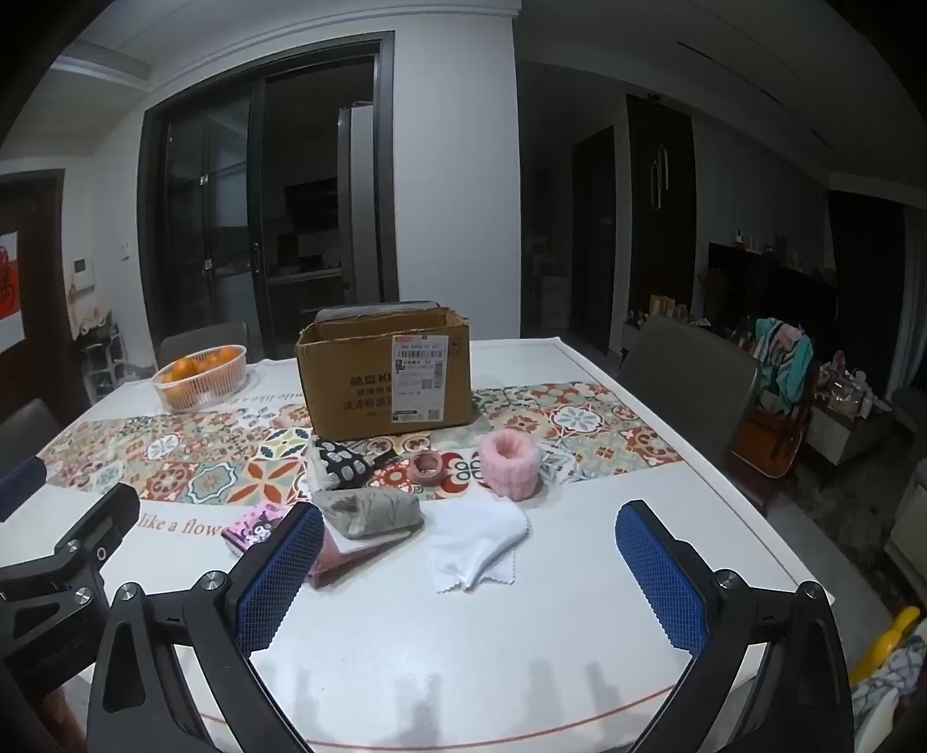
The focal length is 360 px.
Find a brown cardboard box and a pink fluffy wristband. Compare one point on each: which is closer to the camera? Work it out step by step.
Brown cardboard box: pixel (349, 367), depth ≈ 44.5 cm
Pink fluffy wristband: pixel (503, 459), depth ≈ 36.3 cm
Depths: 36.3 < 44.5
Answer: pink fluffy wristband
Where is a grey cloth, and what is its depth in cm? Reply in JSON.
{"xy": [358, 513], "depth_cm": 30.6}
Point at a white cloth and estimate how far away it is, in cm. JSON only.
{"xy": [478, 529], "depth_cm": 33.9}
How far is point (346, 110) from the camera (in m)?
1.375
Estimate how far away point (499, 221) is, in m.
1.521
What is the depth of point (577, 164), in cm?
293.4
